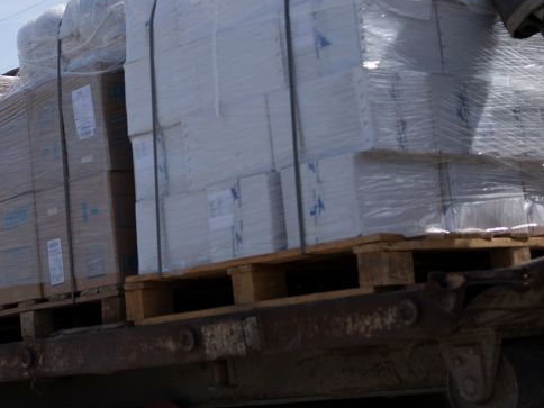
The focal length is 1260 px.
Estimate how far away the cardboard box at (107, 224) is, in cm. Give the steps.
Endpoints: (99, 172), (103, 288)
Actual span ~ 38.2 cm
Span in the image = sqrt((103 - 99)**2 + (288 - 172)**2) = 116 px
Distance = focal length * actual span / span in the image = 1260 * 38.2 / 116 = 414.9 cm
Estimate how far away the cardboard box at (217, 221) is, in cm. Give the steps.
Endpoints: (163, 235), (284, 211)
Actual span ~ 35.9 cm
Span in the image = sqrt((284 - 163)**2 + (235 - 211)**2) = 123 px
Distance = focal length * actual span / span in the image = 1260 * 35.9 / 123 = 367.8 cm
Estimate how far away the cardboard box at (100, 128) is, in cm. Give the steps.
Endpoints: (90, 73), (100, 172)
Actual span ~ 33.3 cm
Span in the image = sqrt((100 - 90)**2 + (172 - 73)**2) = 100 px
Distance = focal length * actual span / span in the image = 1260 * 33.3 / 100 = 419.6 cm
